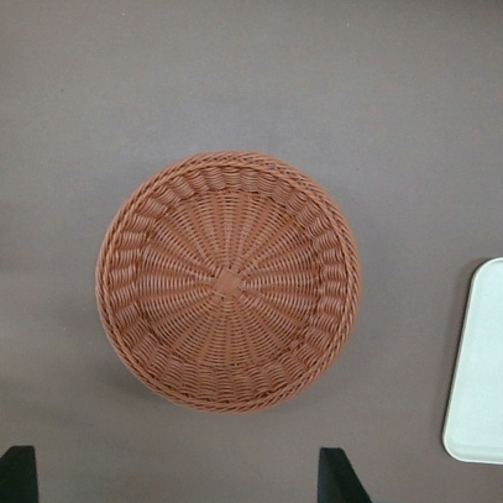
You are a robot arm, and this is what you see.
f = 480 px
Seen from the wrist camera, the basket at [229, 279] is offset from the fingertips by 2.9cm to the right.
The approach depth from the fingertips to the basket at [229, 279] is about 41.3cm.
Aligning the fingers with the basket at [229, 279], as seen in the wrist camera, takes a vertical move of 0.9cm up.
